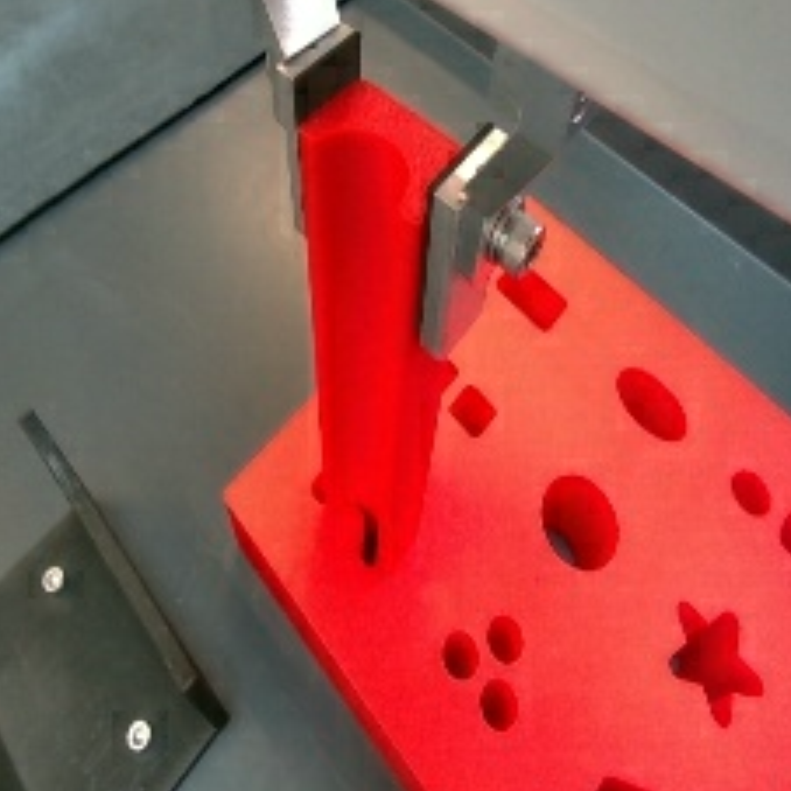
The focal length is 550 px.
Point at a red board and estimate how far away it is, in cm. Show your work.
Pixel: (603, 593)
Endpoints: (389, 753), (779, 412)
Span in pixels = √((779 − 389)² + (753 − 412)²) = 518 px
True span ≈ 23.4 cm
Depth = focal length × true span / span in pixels = 550 × 23.4 / 518 = 24.8 cm
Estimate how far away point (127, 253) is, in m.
0.375
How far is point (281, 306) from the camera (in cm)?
35.9
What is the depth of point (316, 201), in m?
0.138
